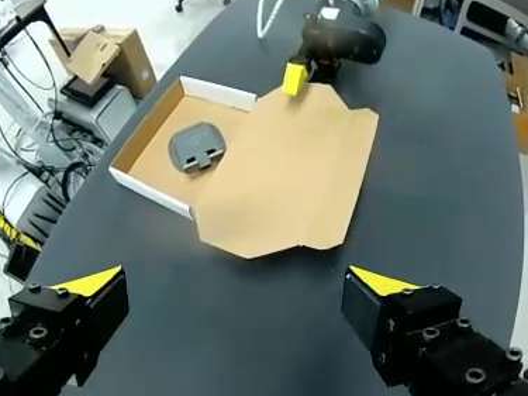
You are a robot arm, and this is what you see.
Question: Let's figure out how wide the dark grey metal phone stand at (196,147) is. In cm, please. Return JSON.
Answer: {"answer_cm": 8.2}

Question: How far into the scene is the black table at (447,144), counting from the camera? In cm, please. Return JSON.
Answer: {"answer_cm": 39.6}

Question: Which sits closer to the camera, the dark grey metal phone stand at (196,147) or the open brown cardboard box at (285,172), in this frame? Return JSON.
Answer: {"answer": "open brown cardboard box"}

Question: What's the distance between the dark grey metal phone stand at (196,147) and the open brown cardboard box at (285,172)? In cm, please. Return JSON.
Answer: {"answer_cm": 14.2}

